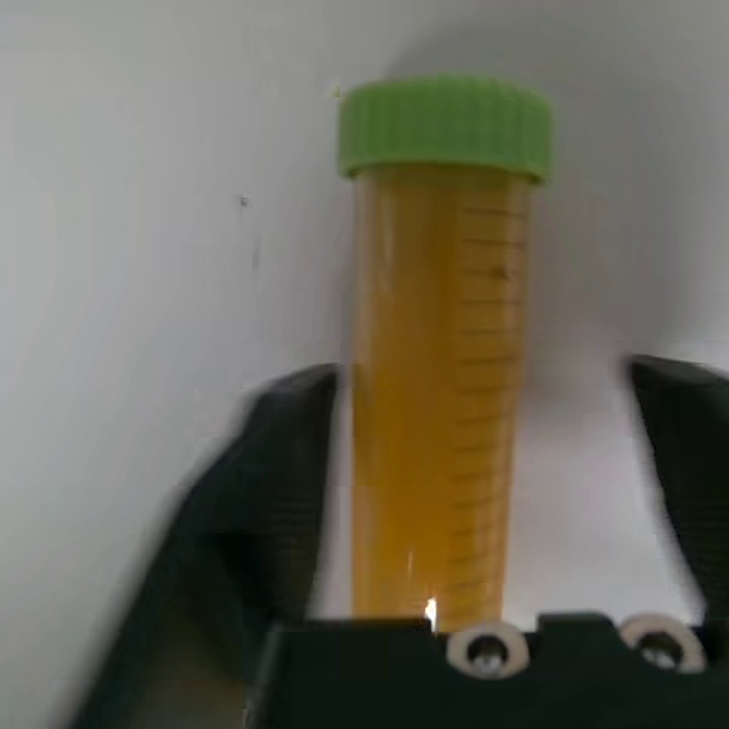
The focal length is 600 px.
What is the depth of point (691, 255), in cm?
10.6
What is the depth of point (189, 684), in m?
0.061
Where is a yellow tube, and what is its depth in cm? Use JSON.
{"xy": [442, 227], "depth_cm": 8.8}
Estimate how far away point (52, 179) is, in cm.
11.2
